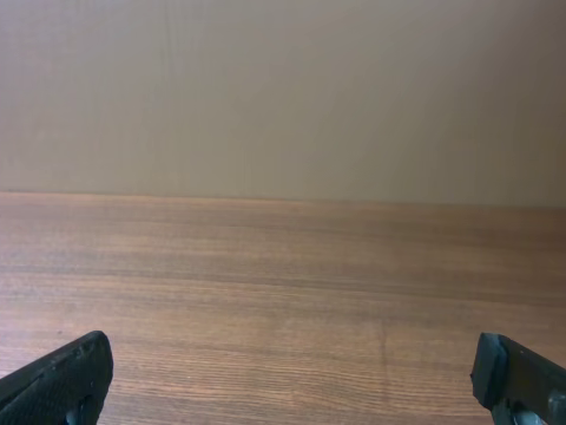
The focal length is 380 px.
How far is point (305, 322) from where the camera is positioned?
0.37 metres

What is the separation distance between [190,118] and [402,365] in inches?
18.04

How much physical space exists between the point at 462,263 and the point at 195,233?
1.154ft

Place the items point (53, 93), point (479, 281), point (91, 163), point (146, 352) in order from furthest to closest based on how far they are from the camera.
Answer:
point (91, 163)
point (53, 93)
point (479, 281)
point (146, 352)

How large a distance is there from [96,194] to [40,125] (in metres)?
0.14

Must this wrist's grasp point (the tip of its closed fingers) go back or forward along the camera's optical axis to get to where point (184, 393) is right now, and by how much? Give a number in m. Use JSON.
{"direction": "forward", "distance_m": 0.207}

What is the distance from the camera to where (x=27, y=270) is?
46.0 centimetres

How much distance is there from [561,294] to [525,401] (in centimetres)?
41.6

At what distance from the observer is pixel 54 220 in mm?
578

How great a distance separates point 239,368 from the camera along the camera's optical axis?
12.73 inches

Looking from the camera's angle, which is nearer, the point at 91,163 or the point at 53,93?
the point at 53,93

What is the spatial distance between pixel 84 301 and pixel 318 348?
251mm

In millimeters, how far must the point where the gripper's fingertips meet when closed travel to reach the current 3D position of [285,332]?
277

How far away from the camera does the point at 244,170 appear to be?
0.62 meters

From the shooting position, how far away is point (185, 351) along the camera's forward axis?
0.34 metres

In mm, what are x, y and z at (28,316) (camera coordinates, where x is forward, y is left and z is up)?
(387, 251, -103)

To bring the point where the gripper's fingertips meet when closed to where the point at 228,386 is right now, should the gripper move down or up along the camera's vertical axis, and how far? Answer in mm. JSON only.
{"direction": "down", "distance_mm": 104}

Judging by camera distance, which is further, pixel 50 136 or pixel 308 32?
pixel 50 136

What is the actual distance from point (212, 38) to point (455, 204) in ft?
1.48

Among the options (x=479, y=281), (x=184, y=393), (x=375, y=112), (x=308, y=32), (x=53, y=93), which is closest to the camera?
(x=184, y=393)

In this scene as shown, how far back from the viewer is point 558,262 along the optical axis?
453 millimetres

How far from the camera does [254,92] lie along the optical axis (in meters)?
0.57

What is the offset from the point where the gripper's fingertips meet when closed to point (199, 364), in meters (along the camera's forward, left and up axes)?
(0.234, 0.074, -0.095)

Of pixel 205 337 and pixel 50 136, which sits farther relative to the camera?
pixel 50 136

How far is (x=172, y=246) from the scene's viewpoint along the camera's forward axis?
0.51 meters

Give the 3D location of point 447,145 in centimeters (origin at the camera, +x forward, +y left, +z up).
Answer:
(57.0, -25.0, 10.1)

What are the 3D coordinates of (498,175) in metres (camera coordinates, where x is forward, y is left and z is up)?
(0.580, -0.336, 0.058)
